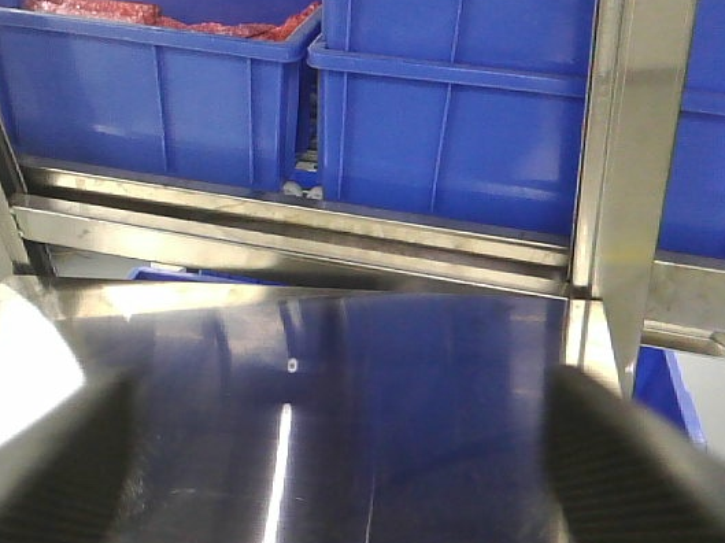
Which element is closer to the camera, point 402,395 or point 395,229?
point 402,395

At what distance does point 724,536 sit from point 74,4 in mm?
1026

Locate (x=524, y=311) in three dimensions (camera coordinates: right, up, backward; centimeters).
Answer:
(14.5, -3.6, -61.5)

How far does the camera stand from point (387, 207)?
0.73m

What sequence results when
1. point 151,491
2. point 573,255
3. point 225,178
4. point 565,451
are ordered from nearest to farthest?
point 565,451, point 151,491, point 573,255, point 225,178

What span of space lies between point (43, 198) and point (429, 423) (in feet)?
1.58

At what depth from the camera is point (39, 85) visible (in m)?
0.72

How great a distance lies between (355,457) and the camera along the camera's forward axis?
1.584ft

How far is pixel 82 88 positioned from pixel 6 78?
0.09m

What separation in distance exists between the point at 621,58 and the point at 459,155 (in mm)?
203

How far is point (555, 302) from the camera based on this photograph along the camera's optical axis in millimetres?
623

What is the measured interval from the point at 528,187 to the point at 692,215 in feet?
0.51

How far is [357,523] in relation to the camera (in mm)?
437

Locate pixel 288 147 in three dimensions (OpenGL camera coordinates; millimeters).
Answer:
(-80, 135, -729)

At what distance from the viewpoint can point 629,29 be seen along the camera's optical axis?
1.604 feet

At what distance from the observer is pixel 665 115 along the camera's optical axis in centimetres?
51.7

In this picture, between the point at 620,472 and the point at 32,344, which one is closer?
the point at 620,472

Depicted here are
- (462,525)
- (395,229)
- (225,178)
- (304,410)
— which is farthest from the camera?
(225,178)

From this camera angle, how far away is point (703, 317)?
2.193 ft

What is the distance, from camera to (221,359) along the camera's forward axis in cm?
58.4

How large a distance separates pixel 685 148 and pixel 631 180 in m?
0.12

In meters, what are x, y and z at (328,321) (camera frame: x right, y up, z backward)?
(-0.031, -0.046, -0.621)

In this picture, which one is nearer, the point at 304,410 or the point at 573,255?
the point at 304,410
